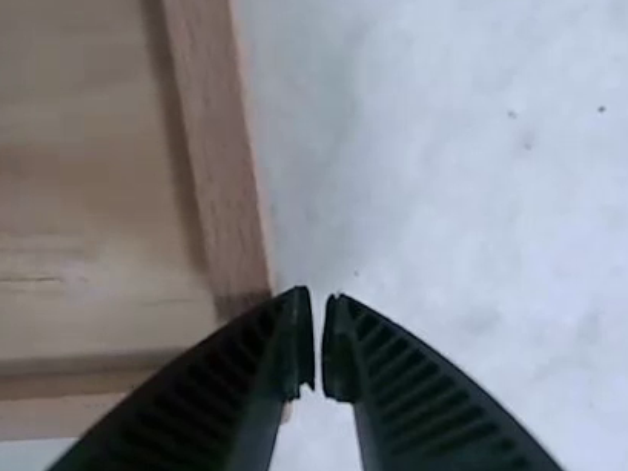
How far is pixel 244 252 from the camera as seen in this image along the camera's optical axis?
0.131 meters

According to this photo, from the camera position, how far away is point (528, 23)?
0.382ft

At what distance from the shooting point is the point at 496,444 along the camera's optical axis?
0.091 metres

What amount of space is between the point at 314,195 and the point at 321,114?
0.052 ft

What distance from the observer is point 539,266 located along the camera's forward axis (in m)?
0.135

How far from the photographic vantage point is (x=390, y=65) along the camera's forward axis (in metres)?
0.121

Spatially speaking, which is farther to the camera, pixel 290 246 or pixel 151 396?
pixel 290 246

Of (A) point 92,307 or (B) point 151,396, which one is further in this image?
(A) point 92,307

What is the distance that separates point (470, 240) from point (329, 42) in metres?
0.047

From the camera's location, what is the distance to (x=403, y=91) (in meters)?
0.123

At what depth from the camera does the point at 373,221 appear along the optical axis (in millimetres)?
133

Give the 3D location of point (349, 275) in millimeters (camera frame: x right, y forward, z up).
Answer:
(7, 138, -8)

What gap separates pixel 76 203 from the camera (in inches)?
5.29

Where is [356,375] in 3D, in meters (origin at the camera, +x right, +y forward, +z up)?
(0.007, 0.110, -0.022)

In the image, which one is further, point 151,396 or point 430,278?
point 430,278

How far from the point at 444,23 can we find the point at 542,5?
0.66 inches

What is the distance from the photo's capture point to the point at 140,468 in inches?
3.54

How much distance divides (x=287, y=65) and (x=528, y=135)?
1.79 inches

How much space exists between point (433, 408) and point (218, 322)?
0.054 meters

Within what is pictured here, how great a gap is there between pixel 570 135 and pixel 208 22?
0.220 ft

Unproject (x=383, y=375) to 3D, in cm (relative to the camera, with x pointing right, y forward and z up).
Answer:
(1.1, 10.7, -2.2)
